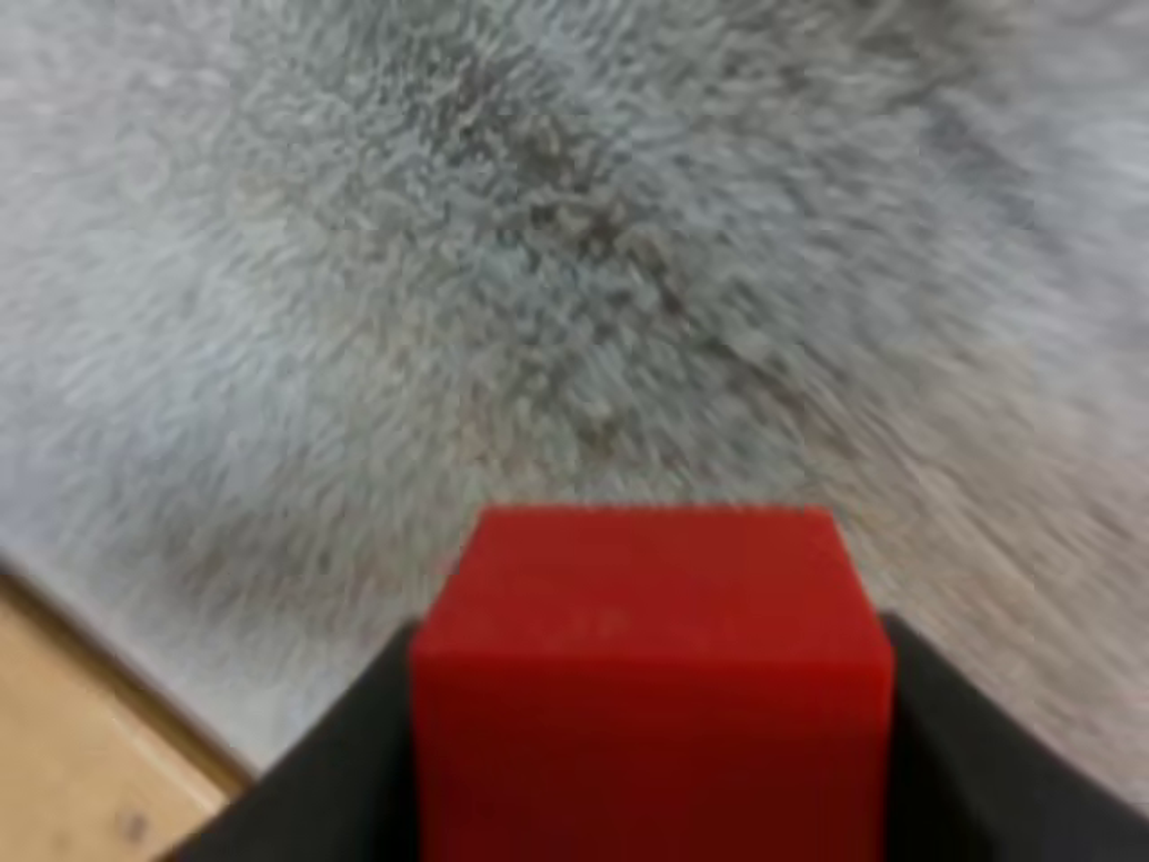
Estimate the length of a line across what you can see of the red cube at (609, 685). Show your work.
Actual span ≈ 4.1 cm
Edge pixels: (413, 685), (891, 685)
Span in pixels = 891 − 413 = 478 px
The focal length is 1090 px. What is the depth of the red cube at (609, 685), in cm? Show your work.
Distance from the camera = focal length × actual span / span in pixels = 1090 × 4.1 / 478 = 9.3 cm
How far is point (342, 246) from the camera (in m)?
0.155
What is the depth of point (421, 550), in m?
0.170
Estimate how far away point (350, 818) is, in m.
0.084
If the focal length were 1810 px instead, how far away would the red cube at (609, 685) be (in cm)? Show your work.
Distance from the camera = focal length × actual span / span in pixels = 1810 × 4.1 / 478 = 15.5 cm
